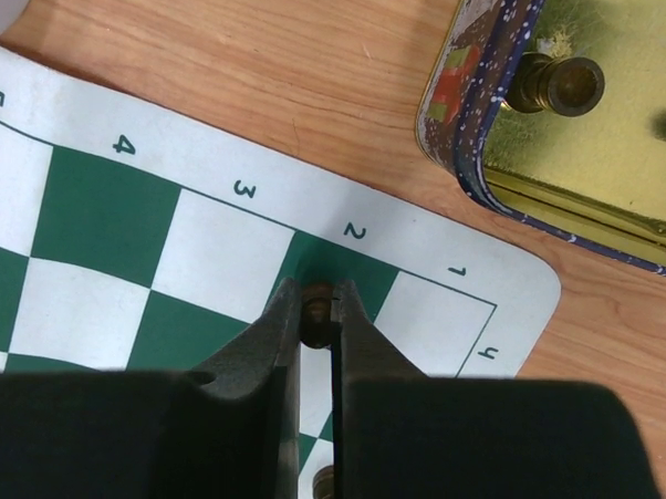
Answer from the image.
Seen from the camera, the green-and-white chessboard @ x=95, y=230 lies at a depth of 0.148 m.
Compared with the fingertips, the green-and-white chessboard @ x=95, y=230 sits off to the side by 0.071 m left.
